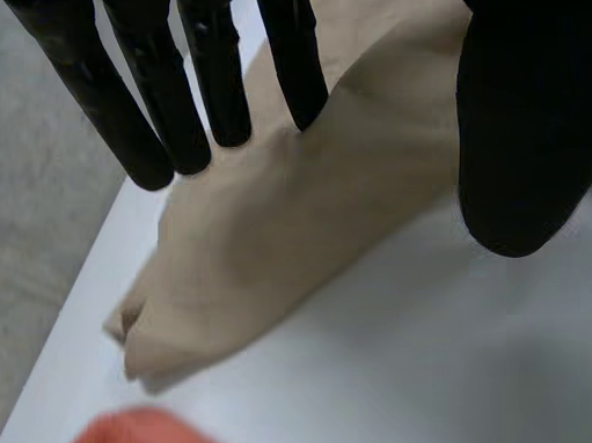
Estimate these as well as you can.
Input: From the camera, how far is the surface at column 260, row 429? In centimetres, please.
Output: 15.8 cm
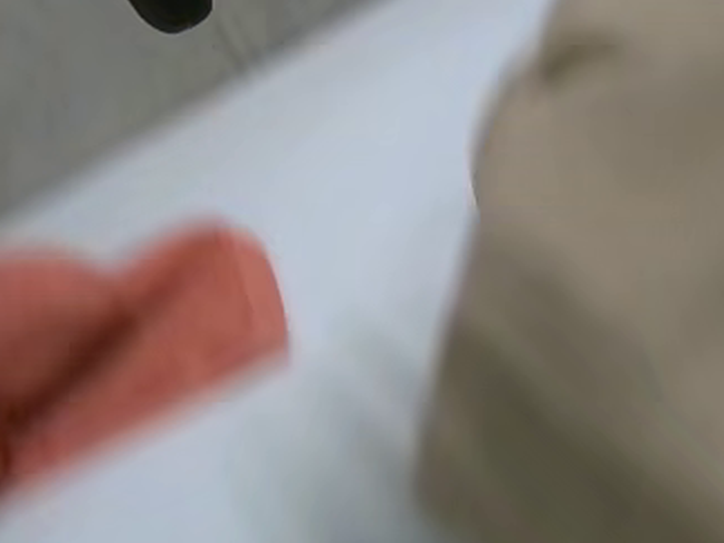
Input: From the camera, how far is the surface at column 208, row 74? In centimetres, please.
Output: 73.0 cm
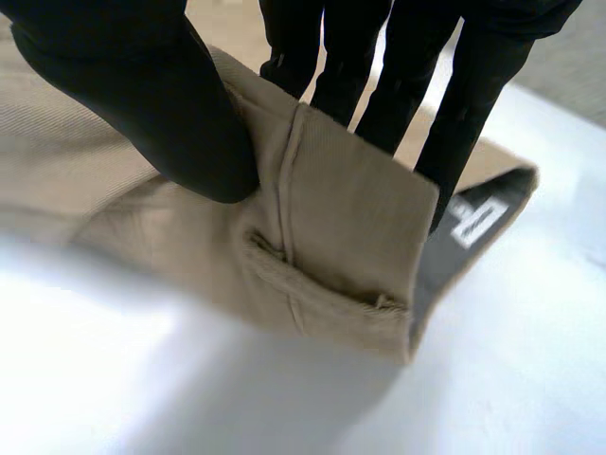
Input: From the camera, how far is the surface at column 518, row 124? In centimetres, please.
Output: 48.2 cm
